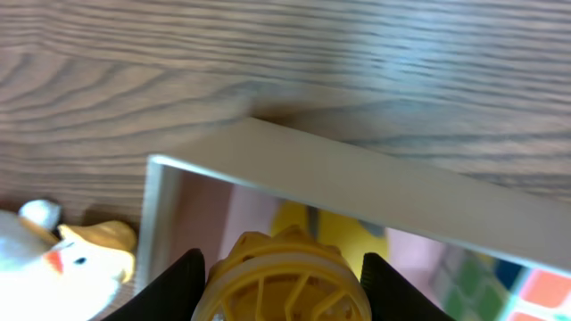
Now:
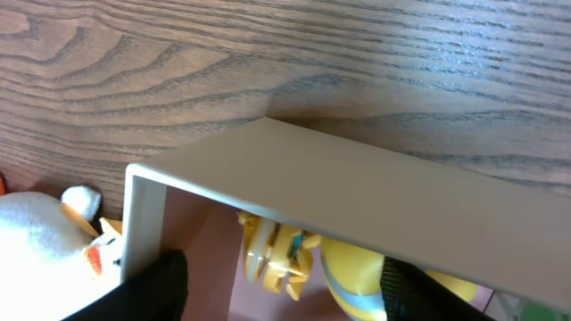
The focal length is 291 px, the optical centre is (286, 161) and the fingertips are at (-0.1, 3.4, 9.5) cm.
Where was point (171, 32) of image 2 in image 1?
[112, 54]
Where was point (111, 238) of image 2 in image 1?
[70, 242]
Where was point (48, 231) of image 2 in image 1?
[9, 242]
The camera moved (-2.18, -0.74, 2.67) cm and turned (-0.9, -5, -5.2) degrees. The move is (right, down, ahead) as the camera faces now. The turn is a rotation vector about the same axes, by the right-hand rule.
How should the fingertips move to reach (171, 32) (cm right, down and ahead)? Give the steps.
Same point in image 1: (112, 54)
Lens distortion: small, but there's too little parallax to triangulate reliably
Depth ≈ 15.1 cm
Right of the camera = (x − centre x) × depth / focal length = (171 − 286) × 15.1 / 291 = -6.0 cm
Down from the camera = (y − centre y) × depth / focal length = (32 − 161) × 15.1 / 291 = -6.7 cm
From the fingertips = (right, down, depth) − fingertips = (-6.0, -6.7, 15.1) − (-0.1, 3.4, 9.5) = (-5.9, -10.1, 5.6) cm
Would the fingertips close on that exact spot? no
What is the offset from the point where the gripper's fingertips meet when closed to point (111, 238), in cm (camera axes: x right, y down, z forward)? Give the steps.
Same point in image 1: (70, 242)
Lens distortion: small
Corrected for the turn = (70, 242) rotated by (0.9, 5, 5.2) degrees = (102, 215)
Disparity in y = 215 − 238 = -23 px
Pixels from centre = 215 − 161 = 54 px
Depth = (focal length × move down − pixels from centre × move ahead) / disparity = (291 × (-0.74) − 54 × 2.67) / (-23) = (-215.34 − 144.18) / (-23) = -359.52 / (-23) = 15.6 cm
Right of the camera = (x − centre x) × depth / focal length = (111 − 286) × 15.6 / 291 = -9.4 cm
Down from the camera = (y − centre y) × depth / focal length = (238 − 161) × 15.6 / 291 = 4.1 cm
From the fingertips = (right, down, depth) − fingertips = (-9.4, 4.1, 15.6) − (-0.1, 3.4, 9.5) = (-9.3, 0.7, 6.1) cm
Would the fingertips close on that exact spot? no
